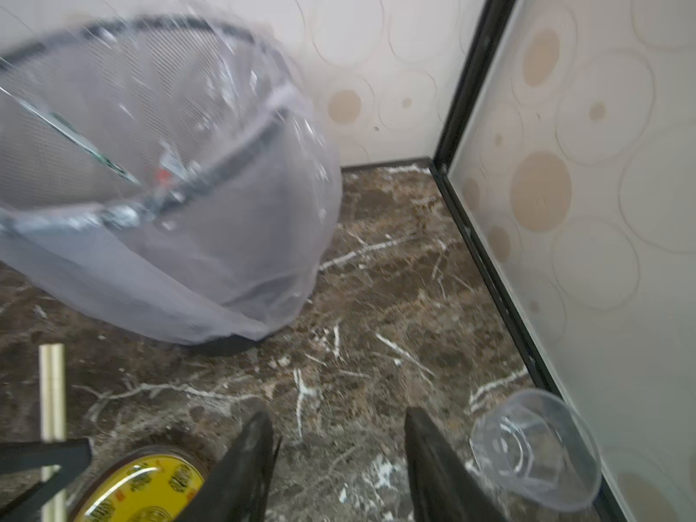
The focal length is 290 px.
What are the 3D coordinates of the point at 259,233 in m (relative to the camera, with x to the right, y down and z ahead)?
(-0.061, -0.017, 0.196)

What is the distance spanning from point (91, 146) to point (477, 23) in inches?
20.30

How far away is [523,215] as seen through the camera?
0.447 m

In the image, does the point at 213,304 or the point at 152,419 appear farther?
the point at 152,419

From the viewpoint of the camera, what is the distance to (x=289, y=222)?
0.210 m

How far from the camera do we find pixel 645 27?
10.69 inches

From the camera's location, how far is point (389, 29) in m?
0.424

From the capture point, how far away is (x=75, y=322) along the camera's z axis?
0.380 metres

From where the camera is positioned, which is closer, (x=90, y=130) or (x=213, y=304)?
(x=213, y=304)

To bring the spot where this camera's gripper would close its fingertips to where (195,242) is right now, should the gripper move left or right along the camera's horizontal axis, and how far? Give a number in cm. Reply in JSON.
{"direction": "left", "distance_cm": 8.7}

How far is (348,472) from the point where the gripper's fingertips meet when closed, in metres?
0.271

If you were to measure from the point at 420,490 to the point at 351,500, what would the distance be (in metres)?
0.280

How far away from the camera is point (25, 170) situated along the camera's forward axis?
213 mm

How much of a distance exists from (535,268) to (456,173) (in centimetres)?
25.2

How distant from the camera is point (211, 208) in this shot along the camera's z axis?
16.0 centimetres

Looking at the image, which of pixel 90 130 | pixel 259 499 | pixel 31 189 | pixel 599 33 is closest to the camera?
pixel 259 499

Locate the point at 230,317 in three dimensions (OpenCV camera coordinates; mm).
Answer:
(-99, 44, 242)

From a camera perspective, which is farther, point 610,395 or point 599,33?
point 610,395

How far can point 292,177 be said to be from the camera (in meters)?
0.192

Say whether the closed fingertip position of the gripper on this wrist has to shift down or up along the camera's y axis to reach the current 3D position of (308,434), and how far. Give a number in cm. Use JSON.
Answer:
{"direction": "down", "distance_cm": 13.3}

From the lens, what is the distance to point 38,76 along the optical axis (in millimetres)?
222

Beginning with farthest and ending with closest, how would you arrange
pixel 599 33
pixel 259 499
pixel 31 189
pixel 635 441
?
pixel 635 441 > pixel 599 33 > pixel 31 189 > pixel 259 499

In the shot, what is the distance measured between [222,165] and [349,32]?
37.2cm

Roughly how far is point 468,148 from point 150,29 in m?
0.505

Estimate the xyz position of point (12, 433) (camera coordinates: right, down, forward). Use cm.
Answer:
(-37.5, 18.0, 31.2)

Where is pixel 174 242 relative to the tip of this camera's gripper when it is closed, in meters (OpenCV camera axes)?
(-0.094, -0.060, 0.064)

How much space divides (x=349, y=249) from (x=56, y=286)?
1.120ft
